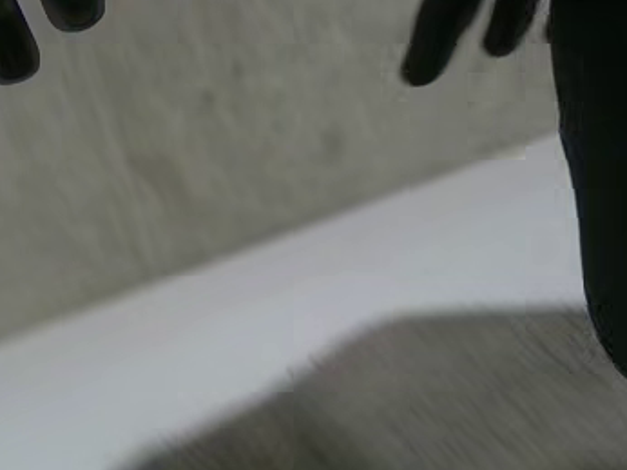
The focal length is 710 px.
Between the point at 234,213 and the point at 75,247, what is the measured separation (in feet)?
0.51

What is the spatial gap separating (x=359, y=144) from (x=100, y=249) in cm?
28.5

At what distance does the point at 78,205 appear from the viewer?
630mm

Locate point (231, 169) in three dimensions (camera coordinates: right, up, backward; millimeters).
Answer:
(-80, 63, -690)

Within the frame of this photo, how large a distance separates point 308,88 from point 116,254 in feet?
0.82

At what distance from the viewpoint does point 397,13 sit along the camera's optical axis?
74.9 cm

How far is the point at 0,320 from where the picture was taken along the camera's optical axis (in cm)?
60.8

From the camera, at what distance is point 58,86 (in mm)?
611

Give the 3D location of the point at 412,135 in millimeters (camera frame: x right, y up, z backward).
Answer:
(106, 107, -773)

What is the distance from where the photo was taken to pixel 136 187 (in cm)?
65.1

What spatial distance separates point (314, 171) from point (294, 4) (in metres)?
0.16

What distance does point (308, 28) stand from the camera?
0.71 m

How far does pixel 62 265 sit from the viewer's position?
630mm

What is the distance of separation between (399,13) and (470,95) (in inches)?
4.92

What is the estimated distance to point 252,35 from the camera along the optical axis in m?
0.68

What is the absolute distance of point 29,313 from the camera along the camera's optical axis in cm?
61.8

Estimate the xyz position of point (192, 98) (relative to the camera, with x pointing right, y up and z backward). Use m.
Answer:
(-0.113, 0.127, -0.665)
